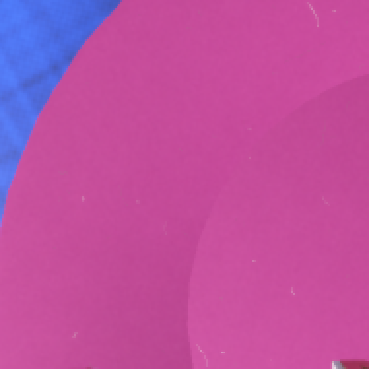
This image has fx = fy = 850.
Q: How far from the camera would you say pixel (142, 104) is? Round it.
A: 23 centimetres
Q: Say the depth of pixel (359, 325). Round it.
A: 25 centimetres
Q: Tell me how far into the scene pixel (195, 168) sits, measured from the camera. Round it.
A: 24 centimetres
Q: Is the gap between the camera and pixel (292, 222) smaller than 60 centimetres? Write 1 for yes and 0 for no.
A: 1
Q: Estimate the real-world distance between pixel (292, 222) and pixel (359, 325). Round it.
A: 4 centimetres
